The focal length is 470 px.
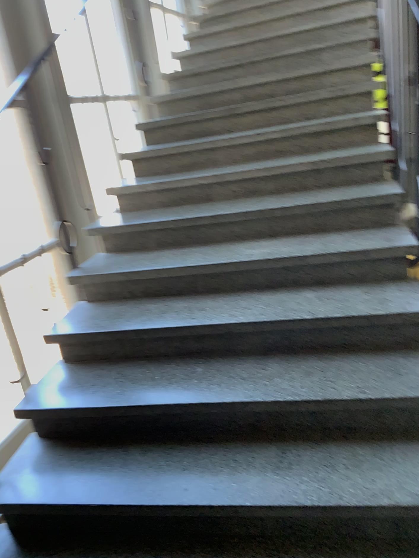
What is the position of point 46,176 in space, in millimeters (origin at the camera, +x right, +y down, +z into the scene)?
(-1009, -633, 2928)

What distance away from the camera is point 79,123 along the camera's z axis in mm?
2732

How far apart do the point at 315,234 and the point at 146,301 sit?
2.84ft

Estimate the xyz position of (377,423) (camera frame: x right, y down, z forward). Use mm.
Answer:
(581, 499, 1646)

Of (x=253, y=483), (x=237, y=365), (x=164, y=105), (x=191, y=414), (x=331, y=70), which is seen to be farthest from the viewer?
(x=164, y=105)

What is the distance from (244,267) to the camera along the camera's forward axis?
2.15 m

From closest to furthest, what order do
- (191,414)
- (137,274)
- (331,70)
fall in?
1. (191,414)
2. (137,274)
3. (331,70)

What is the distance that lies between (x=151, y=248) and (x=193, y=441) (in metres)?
1.12

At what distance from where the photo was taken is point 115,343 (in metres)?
2.04

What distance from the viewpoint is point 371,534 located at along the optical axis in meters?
1.43

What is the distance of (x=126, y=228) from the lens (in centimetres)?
256

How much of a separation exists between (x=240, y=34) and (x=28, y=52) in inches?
73.4

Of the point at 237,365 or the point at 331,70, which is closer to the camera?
the point at 237,365

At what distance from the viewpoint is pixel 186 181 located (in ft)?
8.98

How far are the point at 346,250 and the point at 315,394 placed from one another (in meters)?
0.69

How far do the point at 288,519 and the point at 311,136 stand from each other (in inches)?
80.6

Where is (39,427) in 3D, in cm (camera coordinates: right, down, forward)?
(-68, 60, 190)

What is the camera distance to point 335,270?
81.3 inches

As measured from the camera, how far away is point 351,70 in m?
3.06

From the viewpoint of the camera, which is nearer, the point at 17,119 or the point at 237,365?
the point at 237,365

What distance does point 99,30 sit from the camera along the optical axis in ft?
12.6

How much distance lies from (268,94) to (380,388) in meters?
2.21

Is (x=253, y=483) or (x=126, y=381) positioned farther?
(x=126, y=381)
